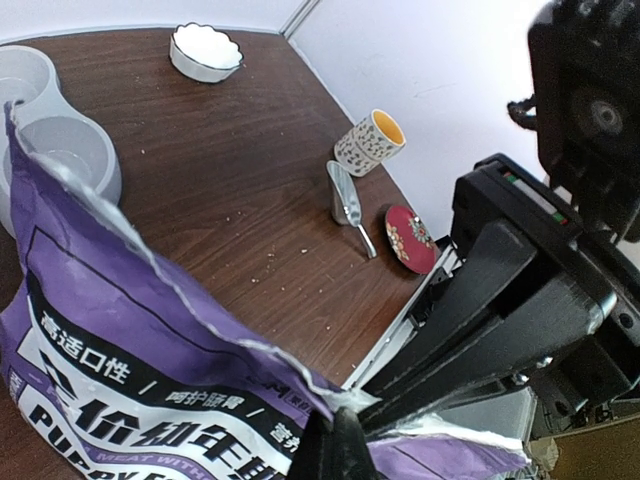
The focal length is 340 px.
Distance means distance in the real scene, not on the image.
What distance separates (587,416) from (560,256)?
4542mm

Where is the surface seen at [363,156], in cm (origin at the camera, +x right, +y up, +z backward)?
(6.6, 17.8, -62.0)

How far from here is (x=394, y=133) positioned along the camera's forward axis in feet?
2.059

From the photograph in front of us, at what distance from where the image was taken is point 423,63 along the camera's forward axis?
0.669m

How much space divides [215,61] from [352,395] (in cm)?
62.9

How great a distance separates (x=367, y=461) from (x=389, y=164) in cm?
80.4

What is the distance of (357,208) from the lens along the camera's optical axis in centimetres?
56.8

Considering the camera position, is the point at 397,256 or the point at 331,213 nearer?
the point at 331,213

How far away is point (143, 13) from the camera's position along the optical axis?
0.460 metres

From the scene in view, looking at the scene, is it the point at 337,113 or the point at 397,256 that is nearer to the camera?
the point at 397,256

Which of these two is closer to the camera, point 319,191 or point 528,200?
point 528,200

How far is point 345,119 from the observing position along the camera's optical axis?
76.0 cm

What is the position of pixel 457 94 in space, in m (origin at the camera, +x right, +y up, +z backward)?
(0.285, 0.345, -0.656)

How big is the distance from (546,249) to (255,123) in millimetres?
550

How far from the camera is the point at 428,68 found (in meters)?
0.667

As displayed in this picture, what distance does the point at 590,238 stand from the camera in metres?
0.089

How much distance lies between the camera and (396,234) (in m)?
0.664

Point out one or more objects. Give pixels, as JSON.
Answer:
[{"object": "bag", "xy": [120, 369]}]
